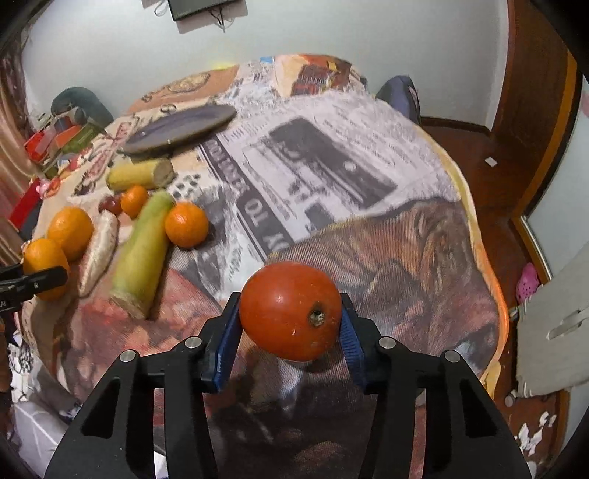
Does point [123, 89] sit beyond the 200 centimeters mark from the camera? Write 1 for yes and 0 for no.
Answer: 0
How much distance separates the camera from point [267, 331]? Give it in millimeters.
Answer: 91
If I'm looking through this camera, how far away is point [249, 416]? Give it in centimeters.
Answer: 10.5
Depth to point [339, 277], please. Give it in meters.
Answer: 0.152
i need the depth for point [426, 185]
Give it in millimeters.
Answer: 198
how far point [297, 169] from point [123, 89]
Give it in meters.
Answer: 1.643
